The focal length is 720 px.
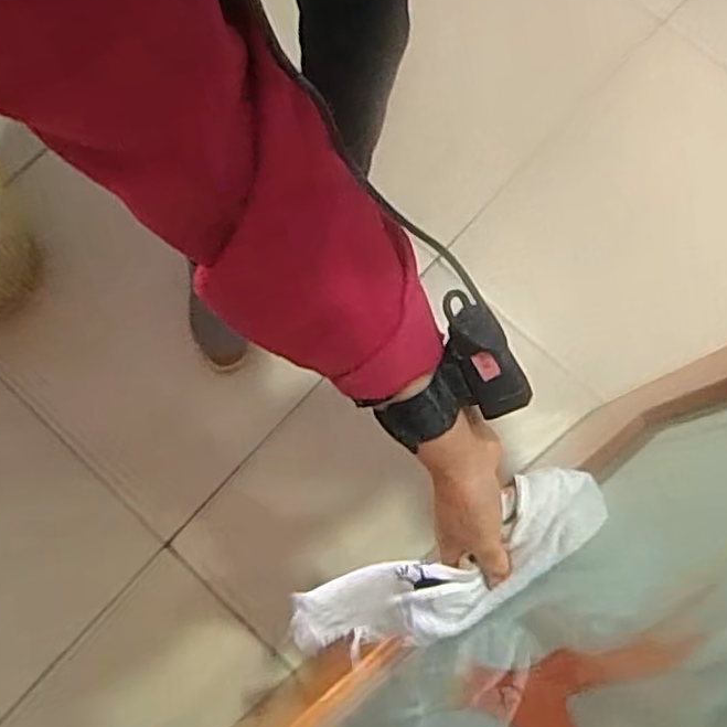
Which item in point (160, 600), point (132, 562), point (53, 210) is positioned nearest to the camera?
point (53, 210)

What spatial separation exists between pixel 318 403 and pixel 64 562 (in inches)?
23.35

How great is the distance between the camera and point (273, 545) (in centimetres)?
99.9

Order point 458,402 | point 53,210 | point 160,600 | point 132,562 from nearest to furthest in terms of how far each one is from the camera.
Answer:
point 458,402 < point 53,210 < point 160,600 < point 132,562

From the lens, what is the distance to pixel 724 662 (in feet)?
0.785

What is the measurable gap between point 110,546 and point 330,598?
89.3 centimetres

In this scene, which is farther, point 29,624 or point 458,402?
point 29,624

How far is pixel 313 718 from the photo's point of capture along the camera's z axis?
0.640 metres

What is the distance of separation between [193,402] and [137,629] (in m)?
0.369

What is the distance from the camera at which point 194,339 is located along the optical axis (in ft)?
3.447

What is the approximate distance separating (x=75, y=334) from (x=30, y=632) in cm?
52.0

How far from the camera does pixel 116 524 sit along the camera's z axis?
1372 mm

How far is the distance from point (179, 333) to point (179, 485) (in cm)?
21.9

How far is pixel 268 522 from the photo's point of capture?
101.4 centimetres

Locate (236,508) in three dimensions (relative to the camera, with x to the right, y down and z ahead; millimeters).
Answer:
(-181, 206, 1025)

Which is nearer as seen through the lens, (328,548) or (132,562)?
(328,548)

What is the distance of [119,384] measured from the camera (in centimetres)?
101.7

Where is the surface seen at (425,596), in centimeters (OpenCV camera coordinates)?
(4.6, 17.3, 53.6)

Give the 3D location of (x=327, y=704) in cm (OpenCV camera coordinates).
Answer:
(-3.3, 30.5, 64.5)

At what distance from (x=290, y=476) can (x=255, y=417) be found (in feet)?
0.329

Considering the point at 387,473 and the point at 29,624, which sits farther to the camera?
the point at 29,624

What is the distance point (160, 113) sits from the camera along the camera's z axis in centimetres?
28.4

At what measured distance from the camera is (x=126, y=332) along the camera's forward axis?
1.024 metres
